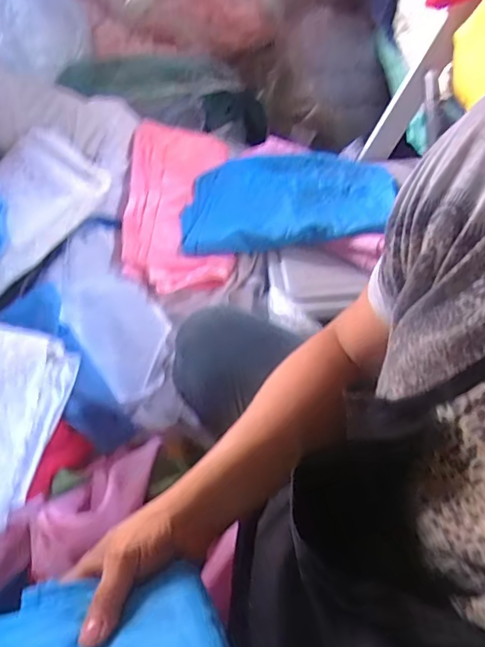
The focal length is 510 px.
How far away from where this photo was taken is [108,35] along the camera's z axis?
3.961 feet

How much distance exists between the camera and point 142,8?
124.5 cm

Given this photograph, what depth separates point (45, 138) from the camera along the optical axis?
0.941m

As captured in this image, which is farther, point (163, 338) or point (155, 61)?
point (155, 61)

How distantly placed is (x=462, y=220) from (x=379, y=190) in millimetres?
680

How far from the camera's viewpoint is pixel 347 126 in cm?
152.0

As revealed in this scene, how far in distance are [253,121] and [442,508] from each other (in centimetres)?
114.5

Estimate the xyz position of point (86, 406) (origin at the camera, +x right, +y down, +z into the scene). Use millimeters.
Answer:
(-248, 132, 808)

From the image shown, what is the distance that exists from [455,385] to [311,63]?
1.296 metres

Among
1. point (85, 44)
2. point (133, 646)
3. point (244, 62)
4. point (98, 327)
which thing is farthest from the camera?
point (244, 62)

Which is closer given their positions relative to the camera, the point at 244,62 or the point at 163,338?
the point at 163,338

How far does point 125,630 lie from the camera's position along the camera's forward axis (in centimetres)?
33.7

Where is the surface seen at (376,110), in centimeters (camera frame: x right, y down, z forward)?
(40.0, -63.6, 153.6)

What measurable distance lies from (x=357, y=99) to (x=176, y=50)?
0.520 metres

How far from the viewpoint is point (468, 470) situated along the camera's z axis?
0.820 feet

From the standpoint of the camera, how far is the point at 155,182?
3.212 feet

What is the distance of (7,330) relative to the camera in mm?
778

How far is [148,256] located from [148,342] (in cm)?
15.2

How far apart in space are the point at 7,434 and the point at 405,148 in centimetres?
97.7

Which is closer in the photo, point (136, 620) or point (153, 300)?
point (136, 620)

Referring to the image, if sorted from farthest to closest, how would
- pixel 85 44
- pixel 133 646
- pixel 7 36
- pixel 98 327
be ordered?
pixel 85 44, pixel 7 36, pixel 98 327, pixel 133 646

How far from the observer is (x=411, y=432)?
28.4 centimetres

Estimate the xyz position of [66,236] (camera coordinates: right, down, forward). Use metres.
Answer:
(-0.308, -0.151, 0.892)
